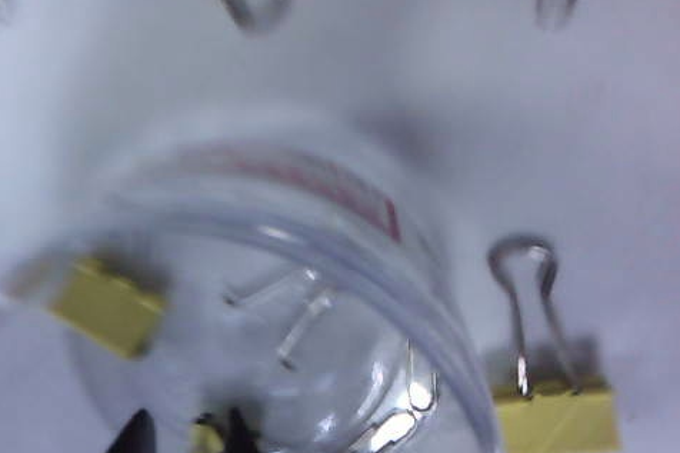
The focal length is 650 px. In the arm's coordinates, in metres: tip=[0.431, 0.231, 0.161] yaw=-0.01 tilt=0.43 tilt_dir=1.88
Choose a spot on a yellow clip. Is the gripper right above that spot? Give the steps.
Yellow clip: pixel (100, 303)
Spot straight below the gripper: (260, 277)
Offset right in the picture ≈ -0.039 m
Offset up in the picture ≈ -0.007 m
Picture right, in the arm's axes = (cos(yaw), sin(yaw)) = (cos(-0.01), sin(-0.01)) = (1.000, -0.010)
Picture up, in the arm's axes = (-sin(yaw), cos(yaw)) = (0.010, 1.000)
Move = offset right × picture right + offset up × picture up = -0.039 × (1.000, -0.010) + (-0.007) × (0.010, 1.000) = (-0.039, -0.007) m
Goal = tip + move = (0.431, 0.231) + (-0.039, -0.007) = (0.392, 0.224) m
Distance to move = √((-0.039)² + (-0.007)²) = 0.040 m
Lined up (within 0.02 m)? 0.040 ≥ 0.02, so no
